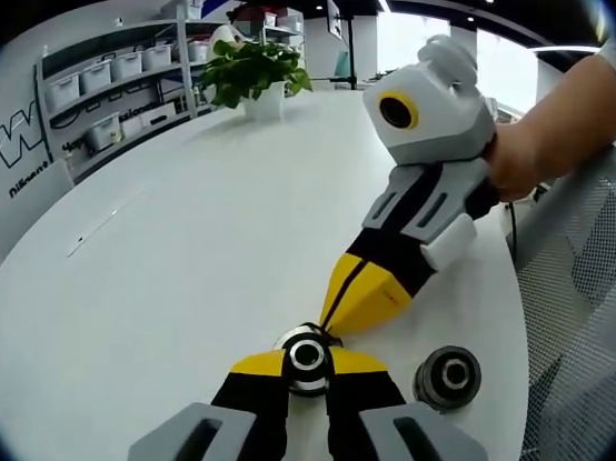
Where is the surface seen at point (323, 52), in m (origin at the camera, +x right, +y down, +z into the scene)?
(0.260, -3.691, 3.852)

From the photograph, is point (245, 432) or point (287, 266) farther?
point (287, 266)

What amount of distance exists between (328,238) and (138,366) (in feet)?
0.676

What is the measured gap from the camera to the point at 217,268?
0.203 m

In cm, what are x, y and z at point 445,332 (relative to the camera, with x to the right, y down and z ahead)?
(9.8, 7.2, 13.7)

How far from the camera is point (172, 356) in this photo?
13.5 centimetres

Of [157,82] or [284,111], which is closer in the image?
[284,111]

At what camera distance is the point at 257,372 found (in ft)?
0.259

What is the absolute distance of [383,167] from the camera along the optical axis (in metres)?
0.349

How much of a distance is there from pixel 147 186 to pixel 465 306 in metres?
0.532

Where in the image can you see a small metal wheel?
(306, 356)

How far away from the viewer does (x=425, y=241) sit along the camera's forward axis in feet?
0.340

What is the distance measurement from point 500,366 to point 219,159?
518mm

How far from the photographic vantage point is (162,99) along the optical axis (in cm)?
201.3

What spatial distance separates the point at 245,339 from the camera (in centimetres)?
14.7

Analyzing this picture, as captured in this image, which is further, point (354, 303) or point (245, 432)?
point (354, 303)

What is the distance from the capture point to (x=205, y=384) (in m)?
0.119

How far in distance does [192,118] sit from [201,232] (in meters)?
2.386
